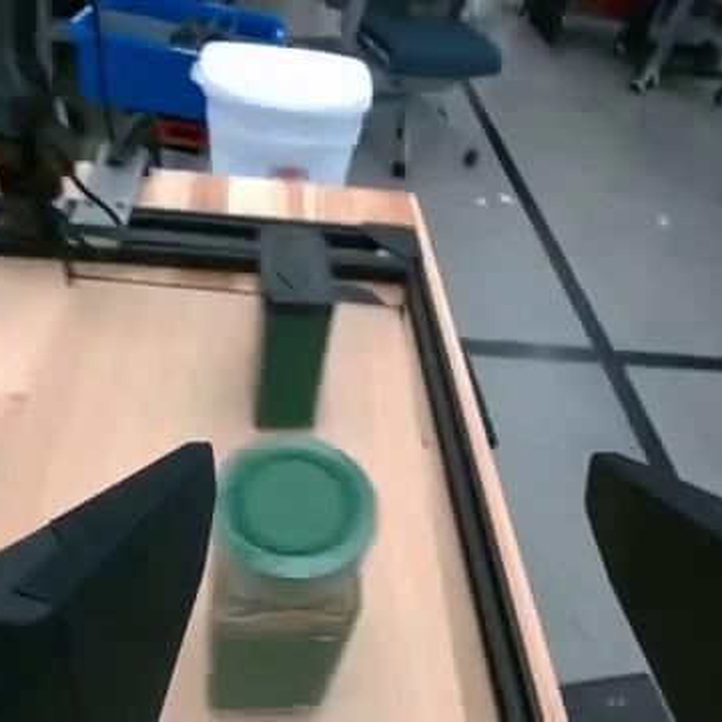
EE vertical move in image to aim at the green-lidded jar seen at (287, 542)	Down
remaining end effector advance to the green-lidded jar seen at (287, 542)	1.6 inches
